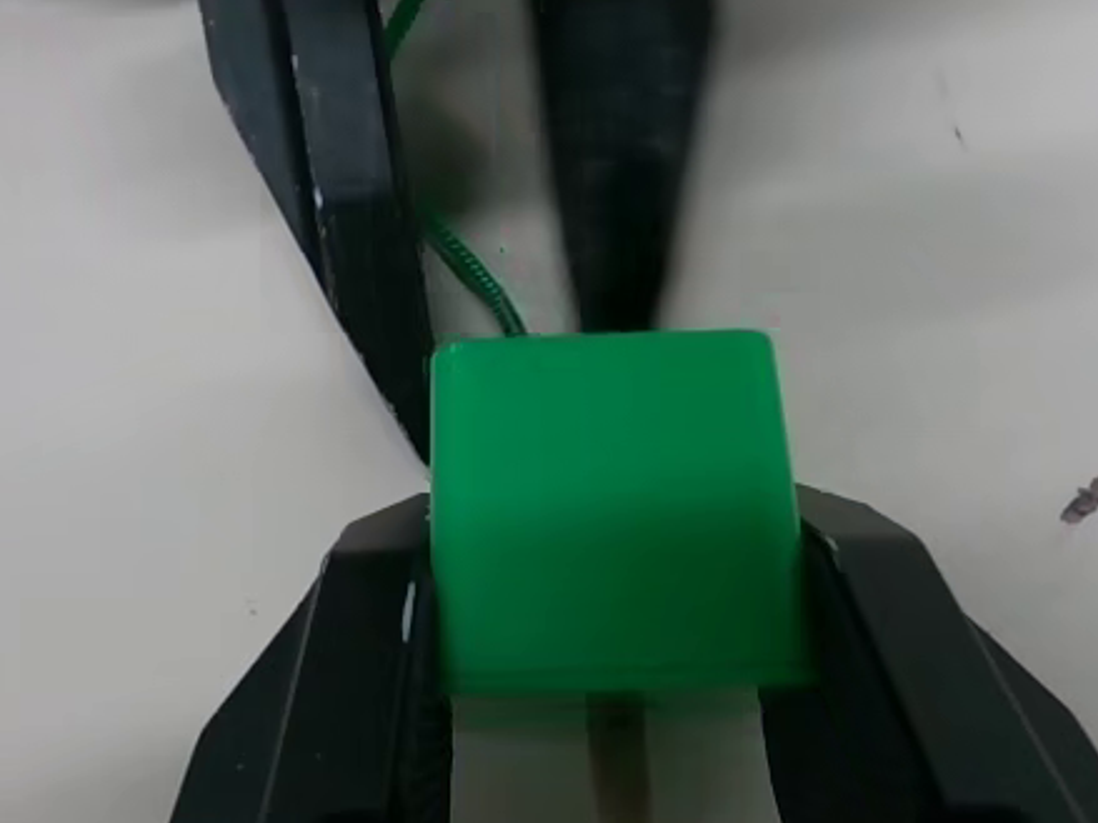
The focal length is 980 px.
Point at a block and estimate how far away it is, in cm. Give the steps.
Location: (614, 484)
Edge pixels: (430, 526), (794, 502)
Size in the image = sqrt((794 - 430)^2 + (526 - 502)^2) = 365 px
Physical size ≈ 2.8 cm
Distance = focal length * physical size / size in the image = 980 * 2.8 / 365 = 7.5 cm
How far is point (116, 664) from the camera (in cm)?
10.0
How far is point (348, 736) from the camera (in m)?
0.062
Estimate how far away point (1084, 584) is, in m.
0.100
